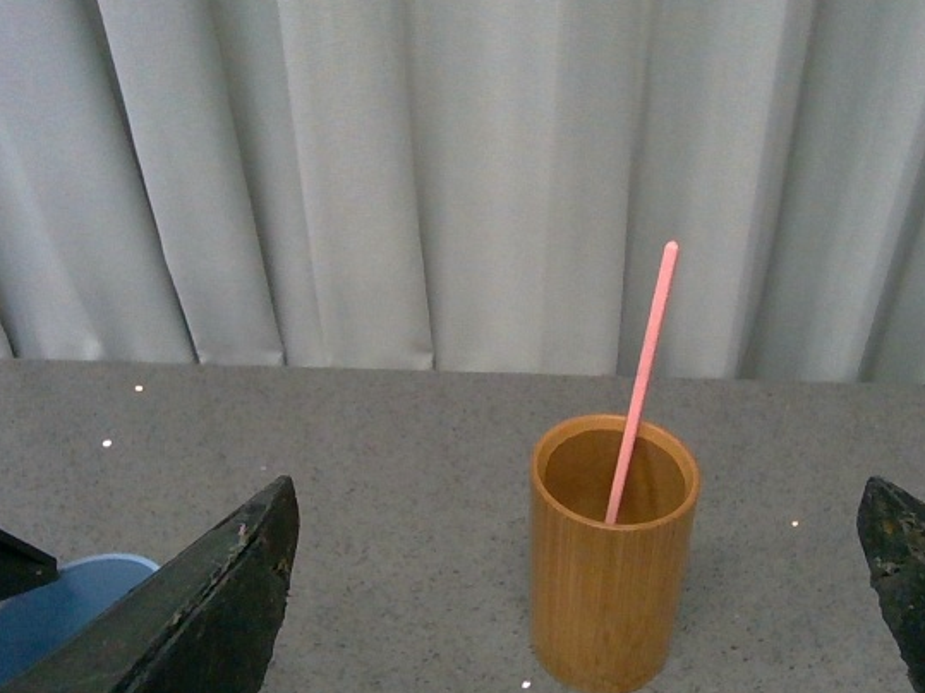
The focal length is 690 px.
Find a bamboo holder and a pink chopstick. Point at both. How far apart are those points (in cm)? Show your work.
Bamboo holder: at (610, 589), depth ≈ 31.9 cm
Pink chopstick: at (642, 385), depth ≈ 35.1 cm
Difference in the image plane ≈ 9.6 cm
Depth difference = 35.1 − 31.9 = 3.2 cm
Straight-line distance = √(difference in the image plane² + depth difference²) = √(9.6² + 3.2²) = 10.1 cm
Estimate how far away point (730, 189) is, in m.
0.55
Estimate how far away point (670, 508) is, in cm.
35.5
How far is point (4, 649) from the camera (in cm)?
28.4
